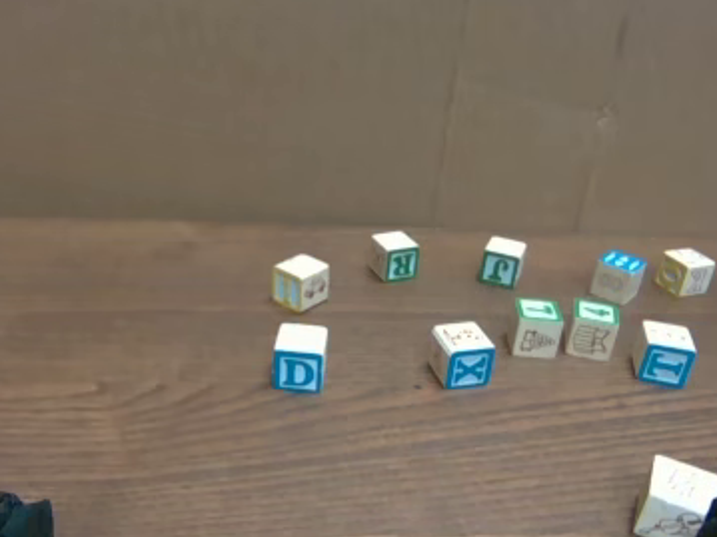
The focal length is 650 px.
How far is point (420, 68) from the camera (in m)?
0.568
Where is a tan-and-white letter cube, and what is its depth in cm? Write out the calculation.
Pixel: (300, 274)
Endpoints: (272, 283), (328, 283)
Apparent span = 328 - 272 = 56 px
True span ≈ 4.1 cm
Depth = focal length · true span / apparent span = 650 · 4.1 / 56 = 47.6 cm
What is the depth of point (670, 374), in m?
0.424
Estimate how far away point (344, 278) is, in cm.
53.0
